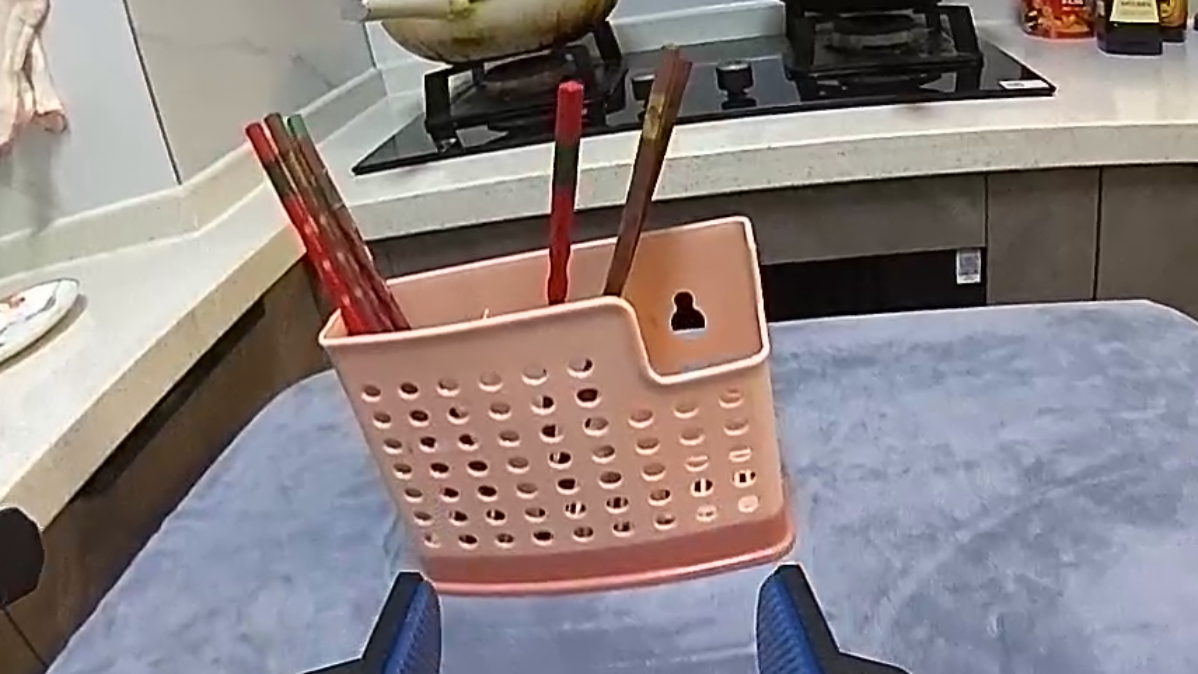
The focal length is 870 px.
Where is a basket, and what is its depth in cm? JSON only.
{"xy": [580, 442], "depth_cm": 36.3}
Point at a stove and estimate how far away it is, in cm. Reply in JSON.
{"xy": [821, 62], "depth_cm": 93.0}
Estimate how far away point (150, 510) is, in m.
0.609
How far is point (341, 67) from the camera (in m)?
1.232
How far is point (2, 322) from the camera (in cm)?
72.5
